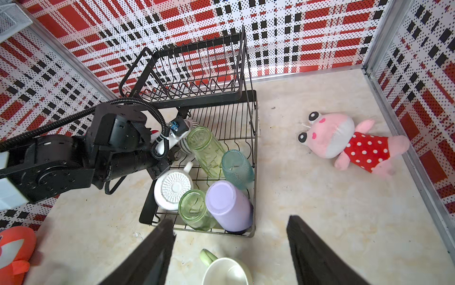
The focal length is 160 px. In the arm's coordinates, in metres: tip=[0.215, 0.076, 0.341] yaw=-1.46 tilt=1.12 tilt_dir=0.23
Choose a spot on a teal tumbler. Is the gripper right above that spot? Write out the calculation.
Teal tumbler: pixel (236, 167)
Going straight down, the gripper lands at: (267, 259)
Offset right in the picture ≈ -0.039 m
Offset up in the picture ≈ 0.151 m
Picture right, in the arm's axes = (cos(yaw), sin(yaw)) = (cos(-1.46), sin(-1.46)) = (0.111, -0.994)
Picture up, in the arm's axes = (-sin(yaw), cos(yaw)) = (0.994, 0.111)
Move = offset right · picture right + offset up · picture up = -0.039 · (0.111, -0.994) + 0.151 · (0.994, 0.111) = (0.146, 0.056) m
New position = tip + move = (0.215, 0.076) + (0.146, 0.056) = (0.361, 0.132) m
Distance to move = √(0.146² + 0.056²) = 0.156 m
Lined up (within 0.02 m)? 0.156 ≥ 0.02, so no
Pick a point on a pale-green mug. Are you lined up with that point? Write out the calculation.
Pale-green mug: pixel (226, 271)
Going straight down, the gripper lands at: (267, 259)
Offset right in the picture ≈ -0.085 m
Offset up in the picture ≈ -0.021 m
Picture right, in the arm's axes = (cos(yaw), sin(yaw)) = (cos(-1.46), sin(-1.46)) = (0.111, -0.994)
Picture up, in the arm's axes = (-sin(yaw), cos(yaw)) = (0.994, 0.111)
Move = offset right · picture right + offset up · picture up = -0.085 · (0.111, -0.994) + (-0.021) · (0.994, 0.111) = (-0.030, 0.082) m
New position = tip + move = (0.215, 0.076) + (-0.030, 0.082) = (0.185, 0.158) m
Distance to move = √((-0.030)² + 0.082²) = 0.087 m
Lined up (within 0.02 m)? 0.087 ≥ 0.02, so no
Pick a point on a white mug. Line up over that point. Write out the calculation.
White mug: pixel (172, 190)
Going straight down, the gripper lands at: (267, 259)
Offset right in the picture ≈ -0.202 m
Offset up in the picture ≈ 0.125 m
Picture right, in the arm's axes = (cos(yaw), sin(yaw)) = (cos(-1.46), sin(-1.46)) = (0.111, -0.994)
Picture up, in the arm's axes = (-sin(yaw), cos(yaw)) = (0.994, 0.111)
Move = offset right · picture right + offset up · picture up = -0.202 · (0.111, -0.994) + 0.125 · (0.994, 0.111) = (0.102, 0.215) m
New position = tip + move = (0.215, 0.076) + (0.102, 0.215) = (0.317, 0.291) m
Distance to move = √(0.102² + 0.215²) = 0.238 m
Lined up before the move (within 0.02 m)? 0.238 ≥ 0.02, so no
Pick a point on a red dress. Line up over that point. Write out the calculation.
Red dress: pixel (368, 151)
Going straight down, the gripper lands at: (267, 259)
Offset right in the picture ≈ 0.254 m
Offset up in the picture ≈ 0.183 m
Picture right, in the arm's axes = (cos(yaw), sin(yaw)) = (cos(-1.46), sin(-1.46)) = (0.111, -0.994)
Picture up, in the arm's axes = (-sin(yaw), cos(yaw)) = (0.994, 0.111)
Move = offset right · picture right + offset up · picture up = 0.254 · (0.111, -0.994) + 0.183 · (0.994, 0.111) = (0.210, -0.232) m
New position = tip + move = (0.215, 0.076) + (0.210, -0.232) = (0.425, -0.156) m
Distance to move = √(0.210² + (-0.232)²) = 0.313 m
Lined up before the move (within 0.02 m)? 0.313 ≥ 0.02, so no
